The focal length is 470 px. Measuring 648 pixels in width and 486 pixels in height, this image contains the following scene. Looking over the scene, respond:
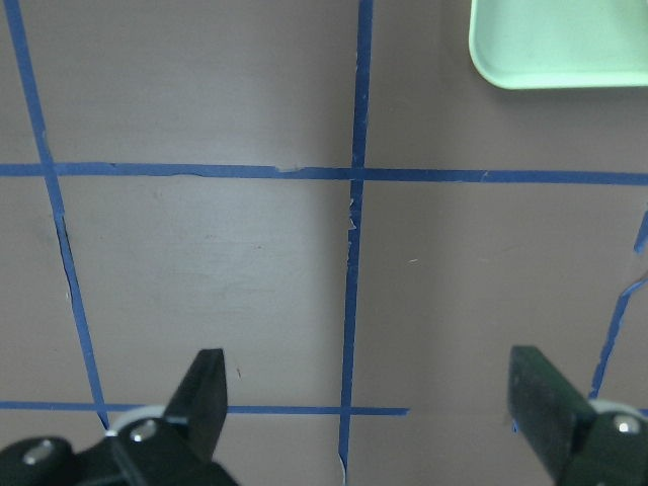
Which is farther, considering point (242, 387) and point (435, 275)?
point (242, 387)

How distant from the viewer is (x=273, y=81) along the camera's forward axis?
1.115 ft

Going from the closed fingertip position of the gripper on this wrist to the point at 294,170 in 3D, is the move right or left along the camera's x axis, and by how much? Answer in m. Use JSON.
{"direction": "left", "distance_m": 0.041}

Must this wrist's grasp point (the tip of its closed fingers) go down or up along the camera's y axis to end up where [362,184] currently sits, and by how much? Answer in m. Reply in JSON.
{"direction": "up", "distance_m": 0.083}

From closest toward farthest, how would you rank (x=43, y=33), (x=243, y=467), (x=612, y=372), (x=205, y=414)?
(x=205, y=414) → (x=43, y=33) → (x=612, y=372) → (x=243, y=467)

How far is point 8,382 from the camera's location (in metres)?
0.444

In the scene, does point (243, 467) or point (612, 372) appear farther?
point (243, 467)

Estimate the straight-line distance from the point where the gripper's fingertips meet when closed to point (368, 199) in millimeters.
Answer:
229

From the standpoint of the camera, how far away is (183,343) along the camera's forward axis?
1.401ft

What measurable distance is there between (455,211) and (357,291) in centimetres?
10.6

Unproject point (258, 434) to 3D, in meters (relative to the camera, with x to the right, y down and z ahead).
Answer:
(-0.073, 0.193, 0.472)

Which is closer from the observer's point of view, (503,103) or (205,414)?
(205,414)

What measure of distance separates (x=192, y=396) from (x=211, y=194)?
27.6 centimetres

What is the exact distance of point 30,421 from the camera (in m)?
0.464

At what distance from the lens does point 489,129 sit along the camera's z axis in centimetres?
35.4

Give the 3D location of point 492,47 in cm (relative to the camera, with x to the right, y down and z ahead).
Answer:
(11.2, -13.6, 33.0)

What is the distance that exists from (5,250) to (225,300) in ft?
0.603

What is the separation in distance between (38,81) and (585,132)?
0.403m

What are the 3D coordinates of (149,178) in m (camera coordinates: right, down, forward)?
(-0.142, -0.049, 0.367)

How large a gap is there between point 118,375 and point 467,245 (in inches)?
13.27

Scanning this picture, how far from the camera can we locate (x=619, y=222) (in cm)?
38.5

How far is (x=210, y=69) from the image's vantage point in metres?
0.336

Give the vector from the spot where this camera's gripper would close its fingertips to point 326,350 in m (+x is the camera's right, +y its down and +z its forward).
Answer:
(-0.017, 0.061, 0.273)

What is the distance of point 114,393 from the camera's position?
450 mm

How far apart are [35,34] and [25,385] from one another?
0.315m

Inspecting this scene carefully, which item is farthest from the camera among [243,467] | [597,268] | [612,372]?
[243,467]

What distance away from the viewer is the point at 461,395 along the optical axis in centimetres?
45.5
